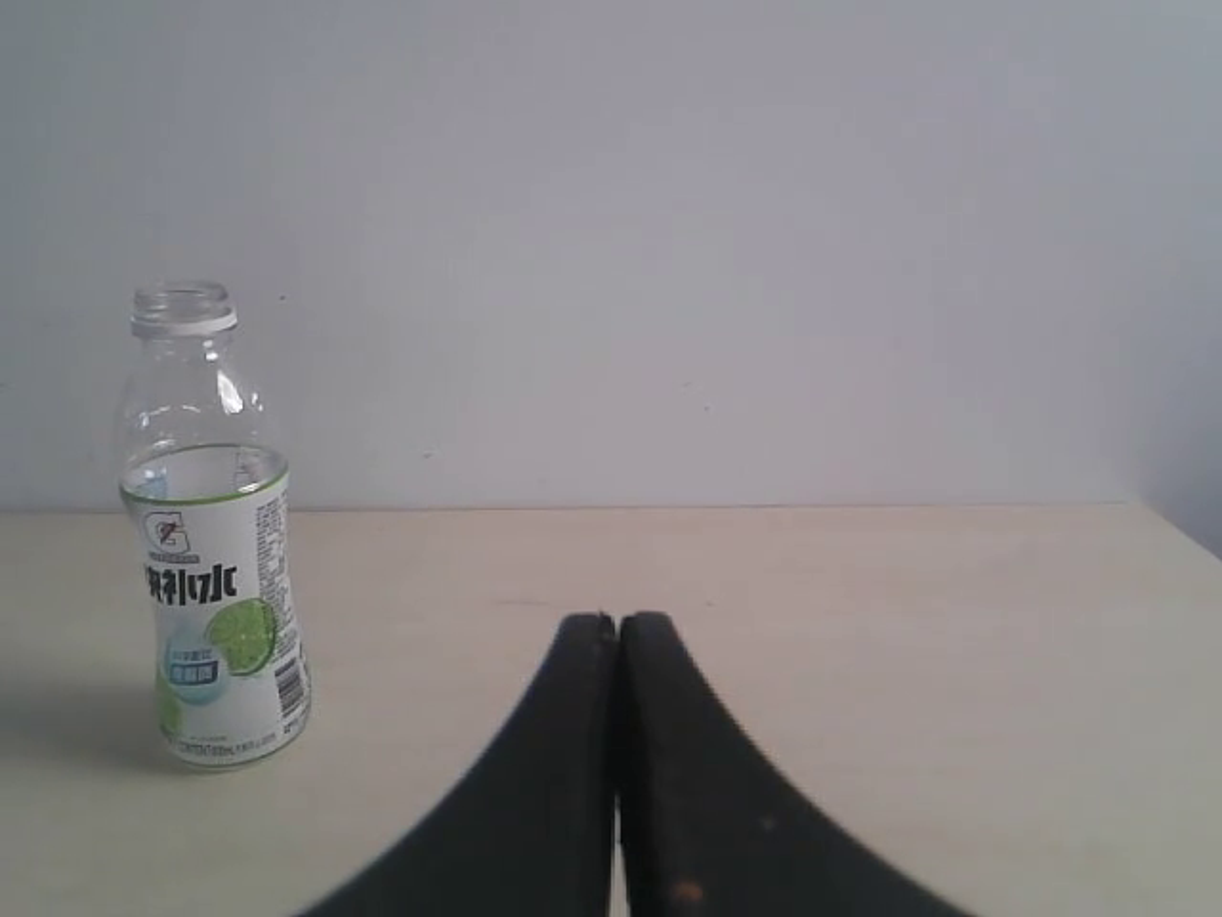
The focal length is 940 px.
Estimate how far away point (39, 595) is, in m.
0.605
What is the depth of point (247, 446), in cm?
41.2
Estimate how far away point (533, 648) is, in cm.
54.7
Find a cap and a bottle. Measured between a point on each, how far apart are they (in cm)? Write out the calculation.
Cap: at (180, 306), depth ≈ 39.2 cm
Bottle: at (201, 469), depth ≈ 40.1 cm
Offset across the image ≈ 6.8 cm
Depth offset = 40.1 − 39.2 = 0.9 cm
Total distance = √(offset across the image² + depth offset²) = √(6.8² + 0.9²) = 6.9 cm
